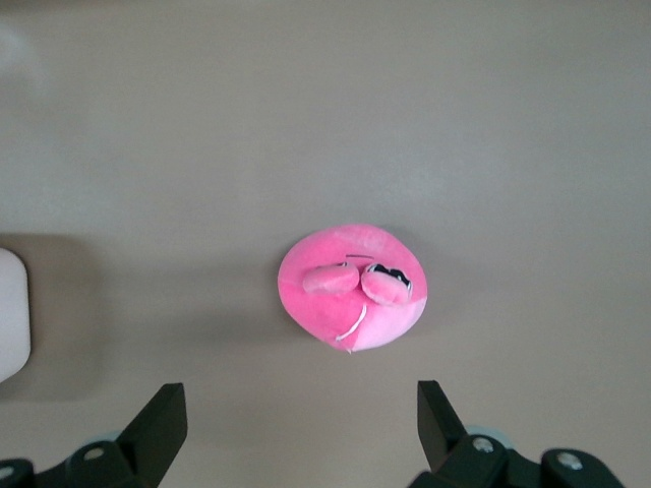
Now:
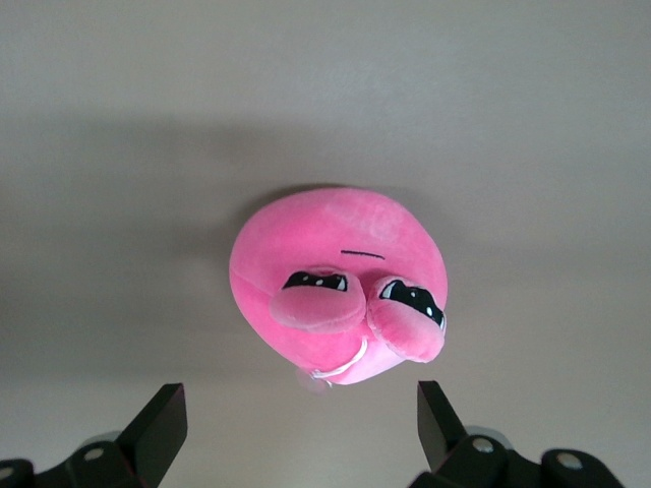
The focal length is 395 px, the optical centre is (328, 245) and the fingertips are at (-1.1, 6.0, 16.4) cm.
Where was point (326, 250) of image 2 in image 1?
[336, 256]
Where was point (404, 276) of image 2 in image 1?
[387, 267]
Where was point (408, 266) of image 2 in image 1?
[390, 263]
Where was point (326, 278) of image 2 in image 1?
[334, 264]
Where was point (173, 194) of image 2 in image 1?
[238, 244]
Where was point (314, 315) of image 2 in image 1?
[327, 277]
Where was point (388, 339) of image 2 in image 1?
[373, 292]
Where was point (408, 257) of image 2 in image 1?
[391, 258]
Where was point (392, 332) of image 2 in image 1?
[374, 287]
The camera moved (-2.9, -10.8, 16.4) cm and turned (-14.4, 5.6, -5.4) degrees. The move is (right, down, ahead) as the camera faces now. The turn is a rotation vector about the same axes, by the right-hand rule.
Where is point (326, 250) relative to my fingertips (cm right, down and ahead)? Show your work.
Match in image 1: (336, 256)
Lens distortion: small
With the camera's turn undone = (336, 256) rotated by (14.4, -5.6, 5.4) degrees = (301, 154)
Shift in y = 154 - 250 = -96 px
Pixels from centre = 154 - 245 = -91 px
Depth = (focal length * move down - pixels from centre * move ahead) / shift = (395 * (-10.8) - (-91) * 16.4) / (-96) = (-4266 - (-1492.4)) / (-96) = -2773.6 / (-96) = 28.9 cm
Right of the camera = (x - centre x) * depth / focal length = (326 - 328) * 28.9 / 395 = -0.1 cm
Down from the camera = (y - centre y) * depth / focal length = (250 - 245) * 28.9 / 395 = 0.4 cm
From the fingertips = (right, down, depth) - fingertips = (-0.1, 0.4, 28.9) - (-1.1, 6.0, 16.4) = (1.0, -5.6, 12.5) cm
Between the fingers? no
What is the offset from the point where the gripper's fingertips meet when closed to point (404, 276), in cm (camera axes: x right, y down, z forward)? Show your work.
Match in image 1: (387, 267)
Lens distortion: small
With the camera's turn undone = (387, 267) rotated by (14.4, -5.6, 5.4) degrees = (351, 171)
Shift in y = 171 - 276 = -105 px
Pixels from centre = 171 - 245 = -74 px
Depth = (focal length * move down - pixels from centre * move ahead) / shift = (395 * (-10.8) - (-74) * 16.4) / (-105) = (-4266 - (-1213.6)) / (-105) = -3052.4 / (-105) = 29.1 cm
Right of the camera = (x - centre x) * depth / focal length = (404 - 328) * 29.1 / 395 = 5.6 cm
Down from the camera = (y - centre y) * depth / focal length = (276 - 245) * 29.1 / 395 = 2.3 cm
From the fingertips = (right, down, depth) - fingertips = (5.6, 2.3, 29.1) - (-1.1, 6.0, 16.4) = (6.7, -3.7, 12.7) cm
Between the fingers? no
